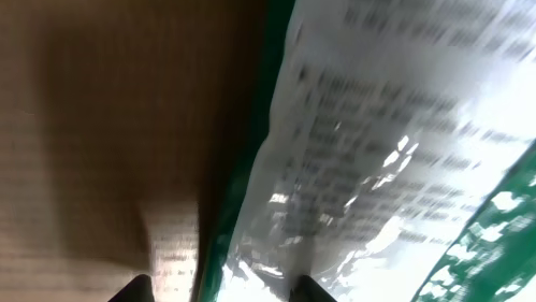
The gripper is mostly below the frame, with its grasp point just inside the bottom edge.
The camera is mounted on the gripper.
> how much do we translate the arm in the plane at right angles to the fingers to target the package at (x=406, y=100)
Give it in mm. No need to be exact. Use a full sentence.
The horizontal and vertical correction to target the package at (x=406, y=100) is 50mm right and 49mm up.
